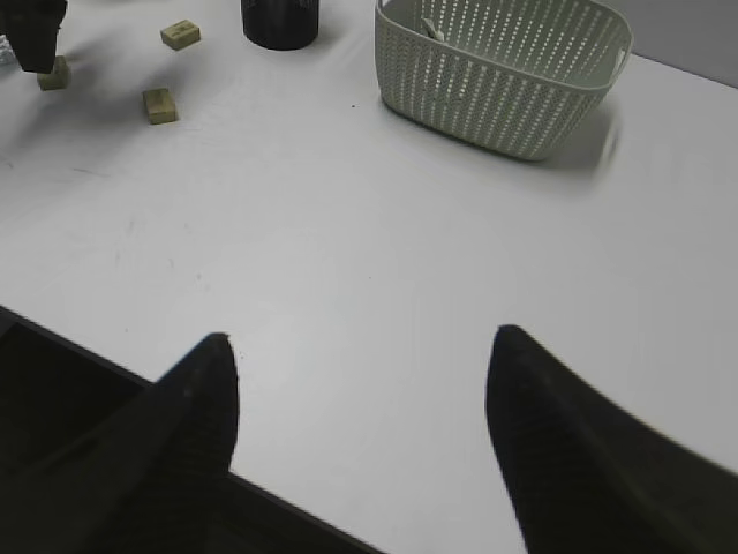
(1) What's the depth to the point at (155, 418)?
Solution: 8.4 centimetres
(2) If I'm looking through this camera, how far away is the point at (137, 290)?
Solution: 38.3 centimetres
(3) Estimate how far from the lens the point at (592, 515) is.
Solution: 7.4 centimetres
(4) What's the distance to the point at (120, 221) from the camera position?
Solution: 41.6 centimetres
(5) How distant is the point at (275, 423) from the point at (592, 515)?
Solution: 28.5 centimetres
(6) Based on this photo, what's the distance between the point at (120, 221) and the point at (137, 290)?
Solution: 6.4 centimetres
